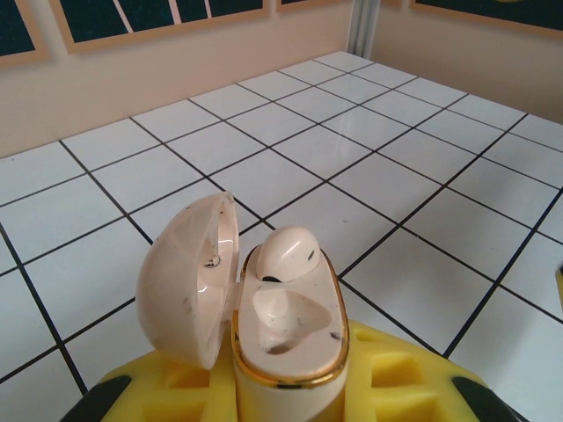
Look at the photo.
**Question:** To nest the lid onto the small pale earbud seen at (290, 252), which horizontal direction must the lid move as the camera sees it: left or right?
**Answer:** right

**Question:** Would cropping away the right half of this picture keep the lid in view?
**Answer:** yes

